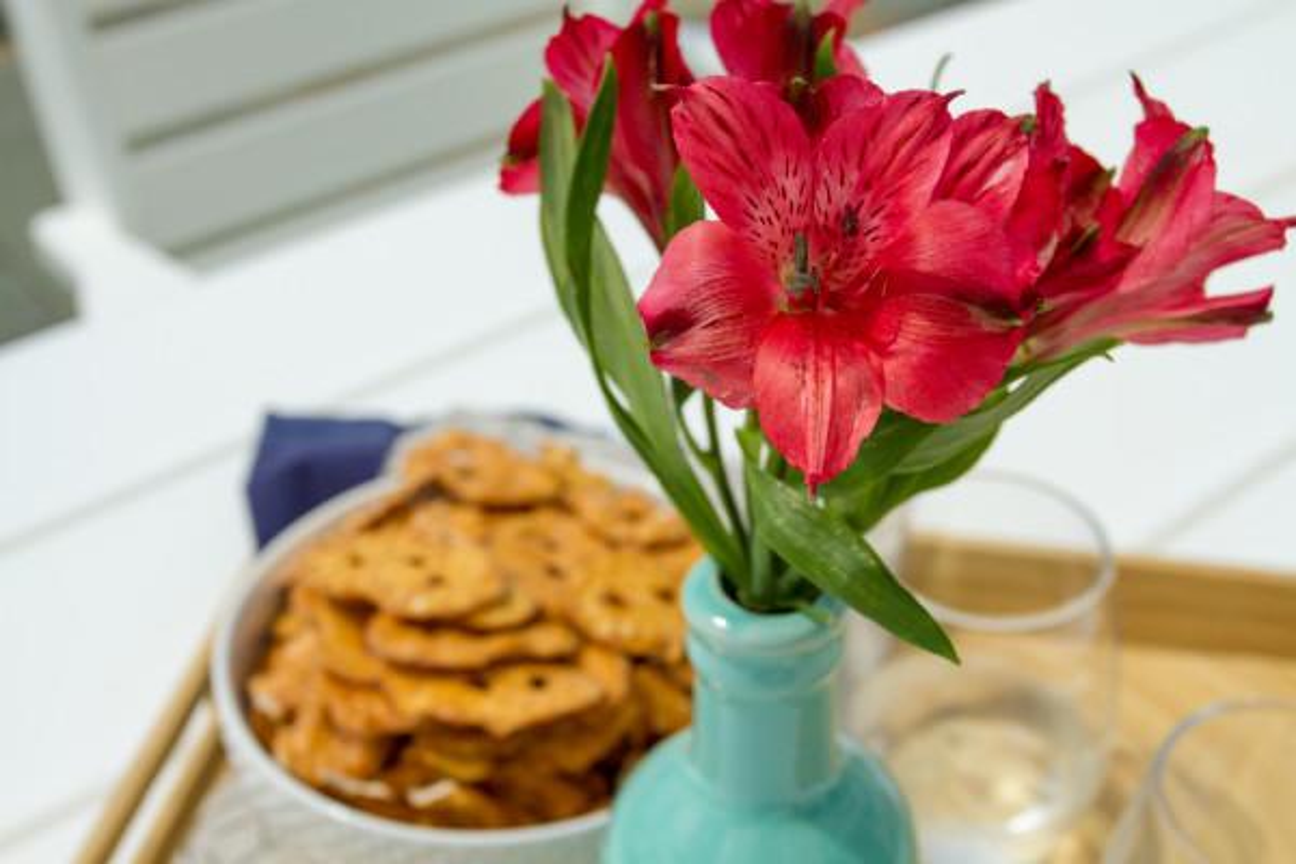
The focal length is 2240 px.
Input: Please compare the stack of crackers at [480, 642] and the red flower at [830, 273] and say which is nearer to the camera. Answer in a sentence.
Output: It looks like the red flower is nearer.
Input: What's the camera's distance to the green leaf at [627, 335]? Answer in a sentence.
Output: Its depth is about 480 mm.
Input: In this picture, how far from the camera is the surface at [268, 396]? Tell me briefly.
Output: About 886 mm from the camera.
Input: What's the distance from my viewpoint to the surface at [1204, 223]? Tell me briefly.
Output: Depth: 432 mm.
